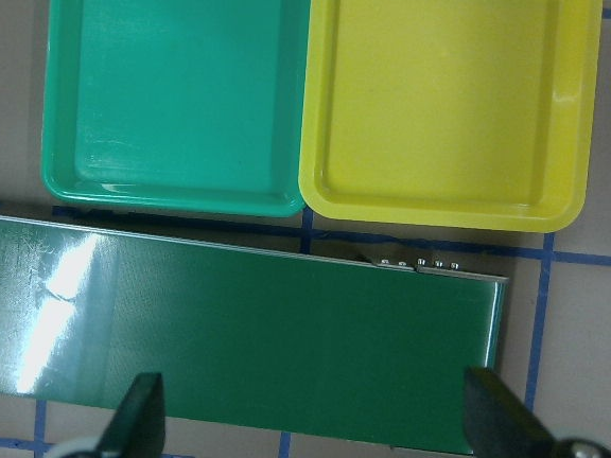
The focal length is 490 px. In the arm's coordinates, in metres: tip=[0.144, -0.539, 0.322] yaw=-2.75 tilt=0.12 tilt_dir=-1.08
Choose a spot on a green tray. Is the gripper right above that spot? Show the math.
Green tray: at (178, 45)
Spot straight below the gripper: (293, 279)
Offset right in the picture ≈ -0.105 m
Offset up in the picture ≈ 0.221 m
Picture right, in the arm's axes = (cos(yaw), sin(yaw)) = (cos(-2.75), sin(-2.75)) = (-0.924, -0.382)
Picture up, in the arm's axes = (-sin(yaw), cos(yaw)) = (0.382, -0.924)
Move = offset right × picture right + offset up × picture up = -0.105 × (-0.924, -0.382) + 0.221 × (0.382, -0.924) = (0.181, -0.164) m
Target = tip + move = (0.144, -0.539) + (0.181, -0.164) = (0.325, -0.703) m
Length of the move = √(0.181² + (-0.164)²) = 0.244 m
Lined up (within 0.02 m)? 0.244 ≥ 0.02, so no
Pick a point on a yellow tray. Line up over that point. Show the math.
Yellow tray: at (452, 59)
Spot straight below the gripper: (293, 279)
Offset right in the picture ≈ 0.160 m
Offset up in the picture ≈ 0.201 m
Picture right, in the arm's axes = (cos(yaw), sin(yaw)) = (cos(-2.75), sin(-2.75)) = (-0.924, -0.382)
Picture up, in the arm's axes = (-sin(yaw), cos(yaw)) = (0.382, -0.924)
Move = offset right × picture right + offset up × picture up = 0.160 × (-0.924, -0.382) + 0.201 × (0.382, -0.924) = (-0.071, -0.247) m
Target = tip + move = (0.144, -0.539) + (-0.071, -0.247) = (0.073, -0.786) m
Length of the move = √((-0.071)² + (-0.247)²) = 0.257 m
Lined up before the move (within 0.02 m)? 0.257 ≥ 0.02, so no
